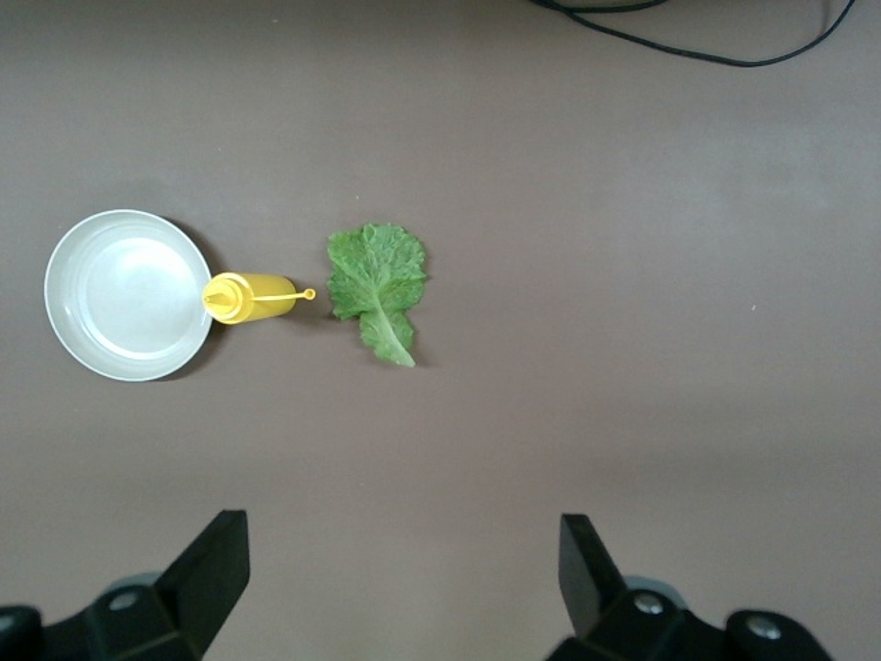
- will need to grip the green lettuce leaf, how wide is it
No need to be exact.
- 11 centimeters
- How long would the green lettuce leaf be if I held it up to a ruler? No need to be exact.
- 15 centimeters
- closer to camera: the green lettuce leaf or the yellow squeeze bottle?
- The yellow squeeze bottle
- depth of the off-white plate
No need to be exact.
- 63 centimeters
